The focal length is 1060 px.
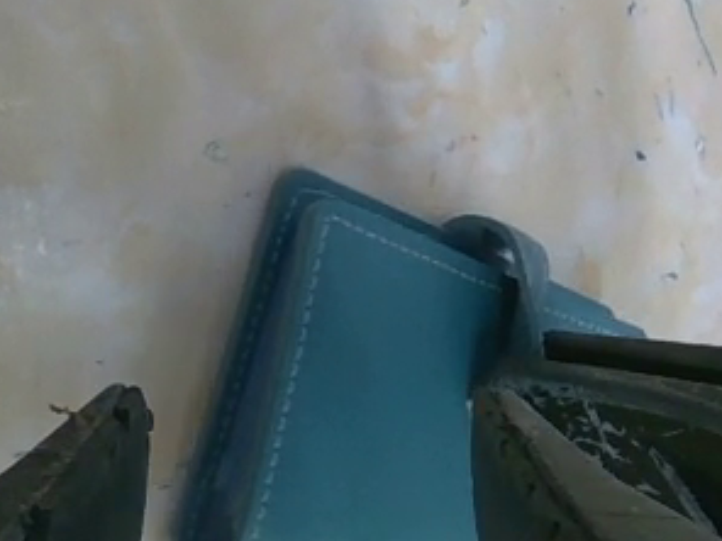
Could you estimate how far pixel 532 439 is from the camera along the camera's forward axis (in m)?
0.12

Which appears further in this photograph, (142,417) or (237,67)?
(237,67)

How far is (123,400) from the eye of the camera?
0.449 feet

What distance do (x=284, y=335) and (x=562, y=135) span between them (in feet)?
0.31

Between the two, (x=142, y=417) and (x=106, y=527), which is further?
(x=142, y=417)

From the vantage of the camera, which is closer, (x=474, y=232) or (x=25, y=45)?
(x=25, y=45)

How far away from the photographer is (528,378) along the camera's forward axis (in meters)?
0.20

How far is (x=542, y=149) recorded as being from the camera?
23.9 centimetres

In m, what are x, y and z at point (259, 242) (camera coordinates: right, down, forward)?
(-0.019, -0.005, 0.192)

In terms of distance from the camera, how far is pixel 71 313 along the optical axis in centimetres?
16.9

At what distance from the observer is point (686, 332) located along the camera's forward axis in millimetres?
284

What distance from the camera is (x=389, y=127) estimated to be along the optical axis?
210 mm

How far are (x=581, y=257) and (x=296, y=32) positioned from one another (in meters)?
0.10

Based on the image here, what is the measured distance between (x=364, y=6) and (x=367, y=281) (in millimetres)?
54

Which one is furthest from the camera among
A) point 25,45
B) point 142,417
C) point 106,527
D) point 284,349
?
point 284,349

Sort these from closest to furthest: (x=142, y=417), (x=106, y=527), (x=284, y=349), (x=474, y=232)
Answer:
(x=106, y=527), (x=142, y=417), (x=284, y=349), (x=474, y=232)

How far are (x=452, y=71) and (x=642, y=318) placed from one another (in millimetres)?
90

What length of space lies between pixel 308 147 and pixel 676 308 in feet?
0.42

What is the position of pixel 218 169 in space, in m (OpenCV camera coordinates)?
(-0.025, -0.018, 0.185)

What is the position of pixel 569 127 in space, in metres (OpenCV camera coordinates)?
(0.048, -0.033, 0.245)

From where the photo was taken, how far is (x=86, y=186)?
6.64 inches

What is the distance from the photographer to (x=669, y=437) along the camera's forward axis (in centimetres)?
17.6

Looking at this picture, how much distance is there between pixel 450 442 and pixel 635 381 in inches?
1.56
